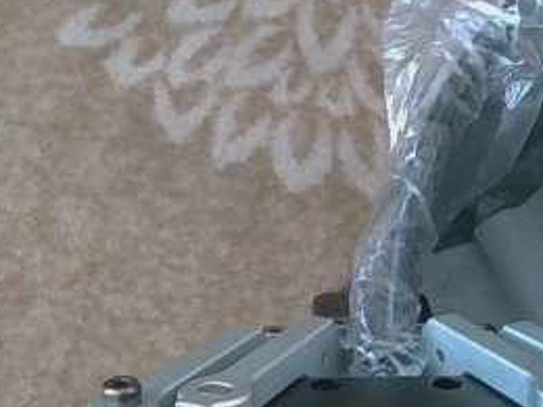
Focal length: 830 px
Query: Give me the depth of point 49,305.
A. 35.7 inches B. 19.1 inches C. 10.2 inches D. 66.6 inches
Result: B
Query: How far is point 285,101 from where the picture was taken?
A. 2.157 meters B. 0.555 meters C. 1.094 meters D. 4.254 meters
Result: B
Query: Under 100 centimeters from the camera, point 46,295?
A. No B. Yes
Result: B
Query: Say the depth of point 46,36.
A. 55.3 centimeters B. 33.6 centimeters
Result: A
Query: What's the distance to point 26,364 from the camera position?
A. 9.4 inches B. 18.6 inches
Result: B
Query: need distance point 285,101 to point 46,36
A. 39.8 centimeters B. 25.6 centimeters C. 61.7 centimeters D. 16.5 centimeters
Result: D
